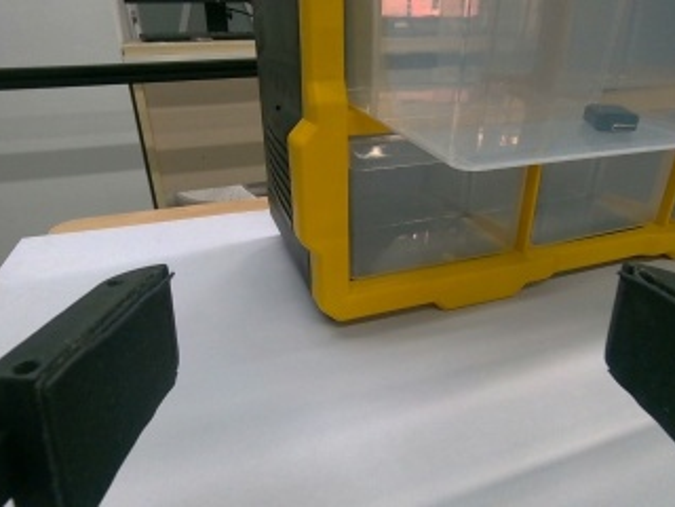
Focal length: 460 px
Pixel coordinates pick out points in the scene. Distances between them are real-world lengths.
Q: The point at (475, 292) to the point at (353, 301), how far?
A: 7.9 cm
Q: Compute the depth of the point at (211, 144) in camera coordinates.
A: 136.6 cm
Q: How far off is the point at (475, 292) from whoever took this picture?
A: 27.6 cm
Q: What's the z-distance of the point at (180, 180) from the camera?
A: 137.7 cm
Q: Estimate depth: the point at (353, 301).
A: 24.9 cm
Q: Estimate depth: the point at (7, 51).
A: 109.1 cm
